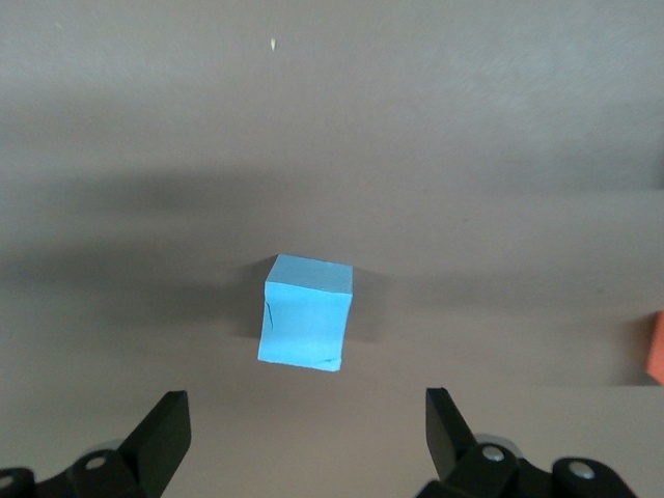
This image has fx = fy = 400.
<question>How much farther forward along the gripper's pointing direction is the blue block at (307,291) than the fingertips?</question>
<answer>103 millimeters.</answer>
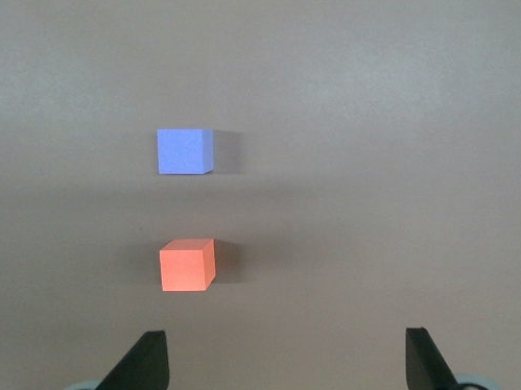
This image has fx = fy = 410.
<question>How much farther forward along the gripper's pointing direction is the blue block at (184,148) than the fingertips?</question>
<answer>384 millimeters.</answer>
